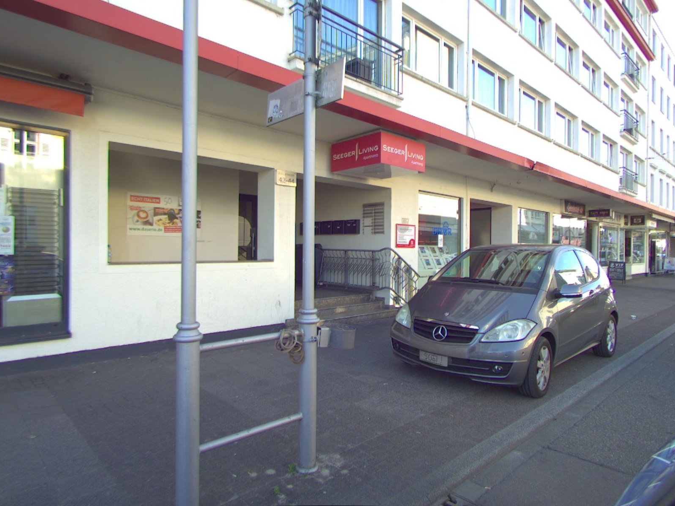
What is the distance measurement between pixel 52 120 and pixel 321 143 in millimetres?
3883

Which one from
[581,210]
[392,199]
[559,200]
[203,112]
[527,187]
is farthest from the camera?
[581,210]

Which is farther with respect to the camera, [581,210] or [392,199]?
[581,210]

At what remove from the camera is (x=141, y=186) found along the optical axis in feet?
24.3

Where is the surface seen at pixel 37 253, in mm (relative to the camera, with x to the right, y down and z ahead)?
(-3560, 3, 4892)

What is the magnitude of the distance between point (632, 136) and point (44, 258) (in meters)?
26.5

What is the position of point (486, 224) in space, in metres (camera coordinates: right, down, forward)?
(6.05, -1.13, 17.12)

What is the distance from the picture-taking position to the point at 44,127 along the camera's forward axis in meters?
4.77

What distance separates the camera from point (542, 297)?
454 centimetres

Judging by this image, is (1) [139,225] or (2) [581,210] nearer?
(1) [139,225]

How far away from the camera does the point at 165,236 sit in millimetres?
7686

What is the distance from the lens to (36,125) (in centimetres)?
473

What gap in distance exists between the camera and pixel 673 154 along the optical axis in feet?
101

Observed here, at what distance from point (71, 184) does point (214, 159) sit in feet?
6.79

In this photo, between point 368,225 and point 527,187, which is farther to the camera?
point 527,187

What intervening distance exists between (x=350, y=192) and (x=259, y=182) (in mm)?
3174

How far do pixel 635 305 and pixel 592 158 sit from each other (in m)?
8.96

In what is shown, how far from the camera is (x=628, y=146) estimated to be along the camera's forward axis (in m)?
22.7

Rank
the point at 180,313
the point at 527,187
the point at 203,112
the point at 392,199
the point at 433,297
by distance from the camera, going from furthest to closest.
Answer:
1. the point at 527,187
2. the point at 392,199
3. the point at 180,313
4. the point at 433,297
5. the point at 203,112

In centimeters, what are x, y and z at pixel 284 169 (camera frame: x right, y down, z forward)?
(-90, -137, 705)

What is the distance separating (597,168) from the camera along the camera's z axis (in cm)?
1867

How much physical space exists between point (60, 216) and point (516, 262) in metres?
6.14

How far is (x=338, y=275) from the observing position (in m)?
10.2
